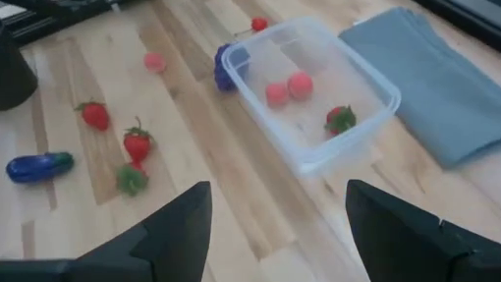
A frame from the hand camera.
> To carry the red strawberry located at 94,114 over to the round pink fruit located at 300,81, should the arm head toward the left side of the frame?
No.
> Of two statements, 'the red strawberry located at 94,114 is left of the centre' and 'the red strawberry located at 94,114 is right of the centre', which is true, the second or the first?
The first.
